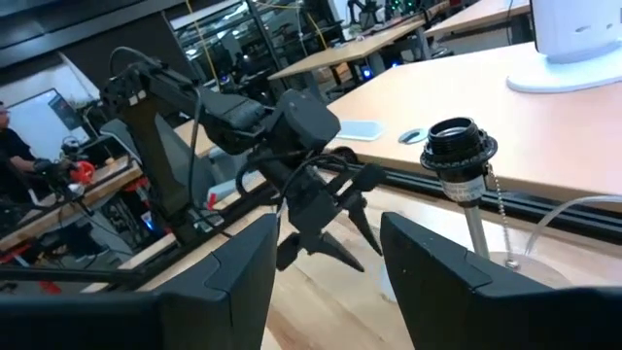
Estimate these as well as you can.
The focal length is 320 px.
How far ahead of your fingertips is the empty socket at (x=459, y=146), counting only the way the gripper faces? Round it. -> 14 cm
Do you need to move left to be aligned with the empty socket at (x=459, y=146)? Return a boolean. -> False
